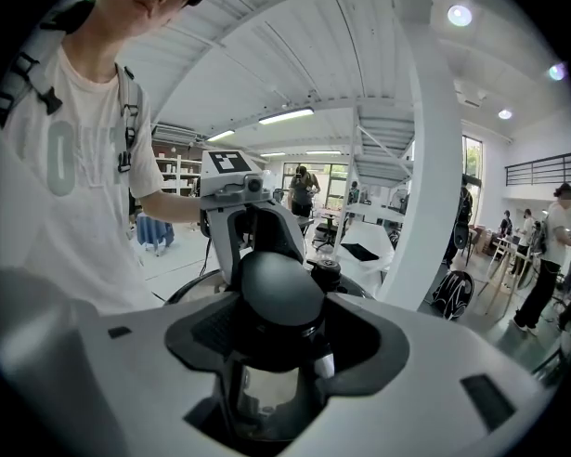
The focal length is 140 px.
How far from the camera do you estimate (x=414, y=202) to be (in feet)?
2.05

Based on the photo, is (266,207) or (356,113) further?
(356,113)

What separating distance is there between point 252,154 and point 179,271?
5.43 m

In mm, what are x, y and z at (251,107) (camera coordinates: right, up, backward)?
(-744, 2633, -2428)

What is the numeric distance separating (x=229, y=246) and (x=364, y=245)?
1.55 meters

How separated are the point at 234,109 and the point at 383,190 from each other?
496.2 centimetres

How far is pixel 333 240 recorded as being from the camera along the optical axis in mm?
2839

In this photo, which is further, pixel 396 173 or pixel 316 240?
pixel 316 240

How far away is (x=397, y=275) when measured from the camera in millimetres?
689

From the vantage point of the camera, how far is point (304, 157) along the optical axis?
5158 mm

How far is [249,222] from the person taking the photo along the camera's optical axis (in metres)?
0.21

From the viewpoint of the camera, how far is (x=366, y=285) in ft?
4.78

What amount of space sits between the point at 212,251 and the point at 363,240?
231.0 centimetres

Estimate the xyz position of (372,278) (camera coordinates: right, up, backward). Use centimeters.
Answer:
(112.7, -64.5, -159.4)

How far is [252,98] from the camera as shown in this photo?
2118 millimetres

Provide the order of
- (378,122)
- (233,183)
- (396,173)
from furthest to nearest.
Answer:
1. (396,173)
2. (378,122)
3. (233,183)

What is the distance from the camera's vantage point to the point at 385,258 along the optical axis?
111.8cm

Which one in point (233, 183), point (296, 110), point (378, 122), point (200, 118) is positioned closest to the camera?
point (233, 183)

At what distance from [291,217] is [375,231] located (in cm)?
224.9

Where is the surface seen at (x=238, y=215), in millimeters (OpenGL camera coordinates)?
(-59, 17, -169)

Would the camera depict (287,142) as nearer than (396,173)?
No

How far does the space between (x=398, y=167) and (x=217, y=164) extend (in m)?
1.40

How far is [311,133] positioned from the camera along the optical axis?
3.60 m
